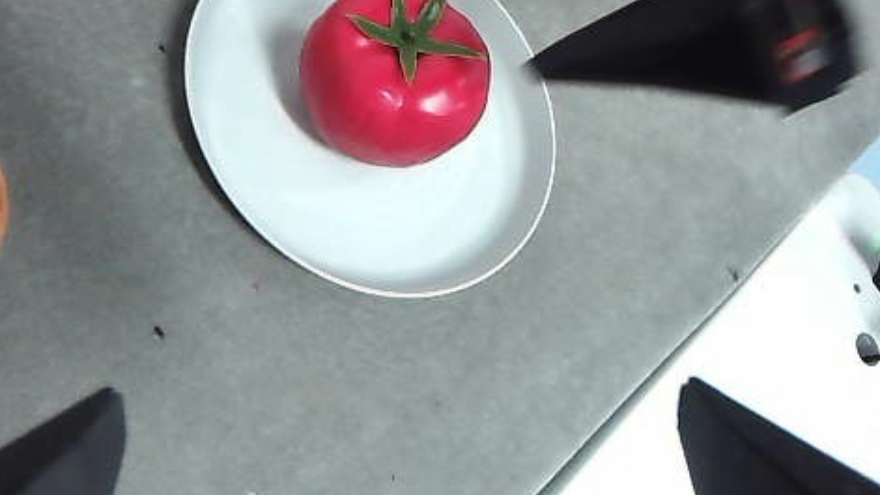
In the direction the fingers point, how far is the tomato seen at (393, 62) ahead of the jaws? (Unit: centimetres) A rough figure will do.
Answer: around 24 centimetres
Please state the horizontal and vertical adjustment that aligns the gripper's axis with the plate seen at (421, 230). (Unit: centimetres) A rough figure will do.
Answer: right by 1 centimetre, then down by 8 centimetres
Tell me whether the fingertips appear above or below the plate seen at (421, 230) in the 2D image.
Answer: below
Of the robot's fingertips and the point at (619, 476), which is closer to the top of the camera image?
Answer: the robot's fingertips
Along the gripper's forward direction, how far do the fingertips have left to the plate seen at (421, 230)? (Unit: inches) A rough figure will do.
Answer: around 10 inches
